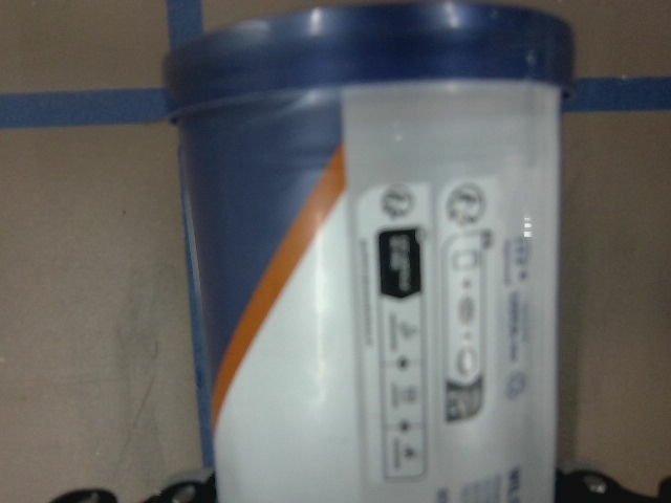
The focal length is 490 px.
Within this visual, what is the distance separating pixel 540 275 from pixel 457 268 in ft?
0.062

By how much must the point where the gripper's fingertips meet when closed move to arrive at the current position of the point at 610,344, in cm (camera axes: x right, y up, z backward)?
(8.3, 2.6, -0.8)

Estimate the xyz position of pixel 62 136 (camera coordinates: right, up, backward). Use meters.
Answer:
(-0.086, 0.036, -0.151)

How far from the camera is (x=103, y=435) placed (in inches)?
6.67

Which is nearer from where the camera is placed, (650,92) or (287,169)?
(287,169)

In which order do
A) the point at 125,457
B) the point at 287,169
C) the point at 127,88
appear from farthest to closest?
the point at 125,457 > the point at 127,88 > the point at 287,169

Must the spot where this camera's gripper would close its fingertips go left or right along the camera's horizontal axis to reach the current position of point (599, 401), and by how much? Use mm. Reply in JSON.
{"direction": "right", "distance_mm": 81}

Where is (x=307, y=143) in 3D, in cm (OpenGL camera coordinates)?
(-0.5, 1.7, -7.5)

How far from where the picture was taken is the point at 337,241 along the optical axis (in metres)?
0.077

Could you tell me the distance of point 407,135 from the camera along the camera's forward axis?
0.244 ft

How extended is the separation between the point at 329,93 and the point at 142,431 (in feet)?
0.476

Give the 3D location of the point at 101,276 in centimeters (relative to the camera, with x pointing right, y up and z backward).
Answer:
(-7.7, -0.7, -16.0)

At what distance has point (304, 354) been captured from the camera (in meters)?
0.081

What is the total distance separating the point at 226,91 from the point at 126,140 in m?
0.088

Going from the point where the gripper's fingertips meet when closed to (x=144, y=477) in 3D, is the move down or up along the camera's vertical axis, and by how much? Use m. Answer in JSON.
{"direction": "down", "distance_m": 0.022}

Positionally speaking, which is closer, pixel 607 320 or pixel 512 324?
pixel 512 324

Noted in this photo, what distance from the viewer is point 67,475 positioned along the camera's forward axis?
172 millimetres

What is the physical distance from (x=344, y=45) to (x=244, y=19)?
8.9 cm

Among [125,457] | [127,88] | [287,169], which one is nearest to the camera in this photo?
[287,169]

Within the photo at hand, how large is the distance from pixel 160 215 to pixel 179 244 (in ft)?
0.036

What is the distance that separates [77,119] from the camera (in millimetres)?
151

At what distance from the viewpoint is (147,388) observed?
0.547 ft

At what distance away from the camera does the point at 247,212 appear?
0.081 meters

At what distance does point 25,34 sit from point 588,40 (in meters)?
0.172

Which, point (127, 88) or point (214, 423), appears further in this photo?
point (127, 88)

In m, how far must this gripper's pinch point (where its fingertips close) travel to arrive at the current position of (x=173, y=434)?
0.070

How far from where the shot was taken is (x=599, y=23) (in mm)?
149
